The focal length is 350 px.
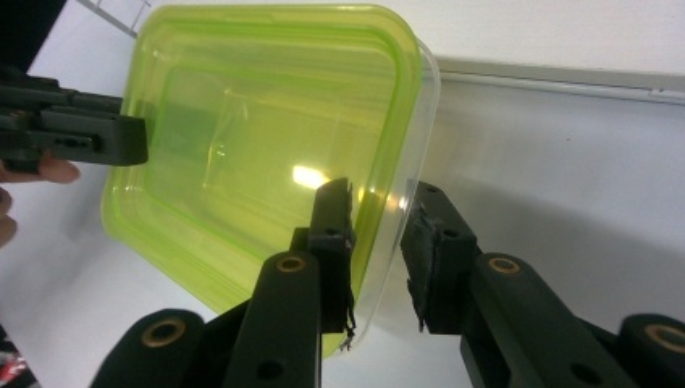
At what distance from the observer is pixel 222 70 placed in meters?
0.165

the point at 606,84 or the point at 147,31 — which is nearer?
the point at 606,84

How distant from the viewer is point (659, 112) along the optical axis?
121 mm

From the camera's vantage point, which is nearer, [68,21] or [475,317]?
[475,317]

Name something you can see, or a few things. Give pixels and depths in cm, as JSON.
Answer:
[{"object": "box", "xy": [243, 146], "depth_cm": 16.9}]

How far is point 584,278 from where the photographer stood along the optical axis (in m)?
0.118

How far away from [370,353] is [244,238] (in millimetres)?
79

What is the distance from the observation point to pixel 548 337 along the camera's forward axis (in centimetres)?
5.2

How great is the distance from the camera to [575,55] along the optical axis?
12.7 centimetres

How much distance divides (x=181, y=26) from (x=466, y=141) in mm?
137

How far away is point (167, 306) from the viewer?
7.96 inches

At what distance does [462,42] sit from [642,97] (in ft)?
0.222

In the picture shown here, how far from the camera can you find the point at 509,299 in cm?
6.0

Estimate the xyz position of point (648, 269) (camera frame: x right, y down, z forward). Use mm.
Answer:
(97, 24, 111)

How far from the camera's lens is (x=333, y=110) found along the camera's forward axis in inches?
5.63

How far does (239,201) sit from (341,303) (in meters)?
0.112

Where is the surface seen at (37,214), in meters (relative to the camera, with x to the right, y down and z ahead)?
(-0.265, 0.018, 0.304)

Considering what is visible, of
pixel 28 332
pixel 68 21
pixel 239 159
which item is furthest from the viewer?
pixel 68 21
